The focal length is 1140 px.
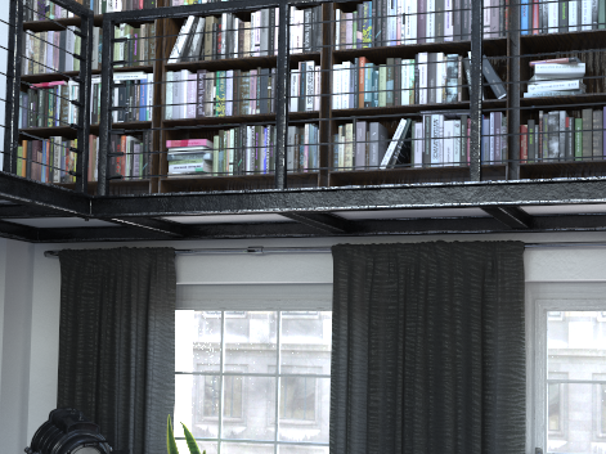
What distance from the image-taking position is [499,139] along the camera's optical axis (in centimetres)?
514

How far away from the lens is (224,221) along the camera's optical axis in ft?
18.9

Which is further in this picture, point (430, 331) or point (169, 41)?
point (169, 41)

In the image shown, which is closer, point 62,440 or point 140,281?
point 62,440

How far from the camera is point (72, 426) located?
5151mm

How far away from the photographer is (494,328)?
524 cm

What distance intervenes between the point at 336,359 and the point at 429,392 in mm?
488

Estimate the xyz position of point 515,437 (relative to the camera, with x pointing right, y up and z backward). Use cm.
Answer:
(97, -96, -513)

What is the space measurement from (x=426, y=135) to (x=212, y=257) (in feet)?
4.38

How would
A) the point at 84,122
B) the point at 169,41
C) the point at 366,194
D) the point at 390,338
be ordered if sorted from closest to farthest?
the point at 366,194, the point at 84,122, the point at 390,338, the point at 169,41

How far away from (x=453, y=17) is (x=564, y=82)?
24.2 inches

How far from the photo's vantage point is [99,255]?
6.02m

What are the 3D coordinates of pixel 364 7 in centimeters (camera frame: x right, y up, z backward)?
(30, 104, -546)

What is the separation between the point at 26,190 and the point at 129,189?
4.65 ft

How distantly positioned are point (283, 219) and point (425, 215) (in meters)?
0.72

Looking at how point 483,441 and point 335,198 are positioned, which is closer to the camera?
point 335,198

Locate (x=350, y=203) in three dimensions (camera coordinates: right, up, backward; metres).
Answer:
(0.20, 0.09, -4.67)

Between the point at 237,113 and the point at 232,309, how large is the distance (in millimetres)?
1033

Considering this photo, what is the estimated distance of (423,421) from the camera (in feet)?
17.3

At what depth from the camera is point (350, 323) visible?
5.46 metres

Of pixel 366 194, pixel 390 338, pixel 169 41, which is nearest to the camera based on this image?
pixel 366 194

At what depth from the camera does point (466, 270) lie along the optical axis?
5.29 metres

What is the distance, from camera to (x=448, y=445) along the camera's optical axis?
204 inches
